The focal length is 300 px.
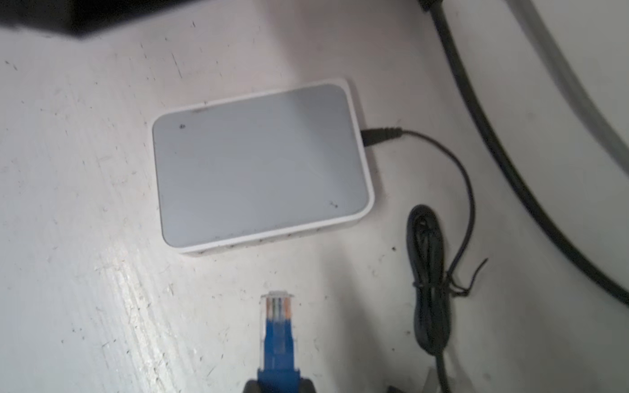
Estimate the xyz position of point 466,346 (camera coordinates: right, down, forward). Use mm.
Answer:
(73, 70, 154)

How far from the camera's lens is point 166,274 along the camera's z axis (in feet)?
0.488

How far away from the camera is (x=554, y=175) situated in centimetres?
18.2

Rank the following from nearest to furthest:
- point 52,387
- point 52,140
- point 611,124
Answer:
point 52,387
point 52,140
point 611,124

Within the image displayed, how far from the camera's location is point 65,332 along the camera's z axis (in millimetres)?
137

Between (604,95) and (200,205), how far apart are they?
0.231m

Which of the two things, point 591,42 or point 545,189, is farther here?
point 591,42

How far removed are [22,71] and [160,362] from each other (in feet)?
0.602

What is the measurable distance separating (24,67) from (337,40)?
0.192 metres

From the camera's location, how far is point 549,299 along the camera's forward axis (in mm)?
164

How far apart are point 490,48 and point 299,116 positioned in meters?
0.127

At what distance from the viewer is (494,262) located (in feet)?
0.547

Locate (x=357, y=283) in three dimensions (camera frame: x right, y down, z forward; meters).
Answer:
(0.021, 0.043, 0.157)

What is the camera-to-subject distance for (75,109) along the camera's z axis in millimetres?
168

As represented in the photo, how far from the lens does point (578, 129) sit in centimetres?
19.0

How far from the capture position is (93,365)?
0.440ft

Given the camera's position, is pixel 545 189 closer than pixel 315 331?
No

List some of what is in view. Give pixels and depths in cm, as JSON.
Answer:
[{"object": "plug", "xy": [277, 325], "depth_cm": 9.3}, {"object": "white switch", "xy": [259, 166], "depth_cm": 14.5}]
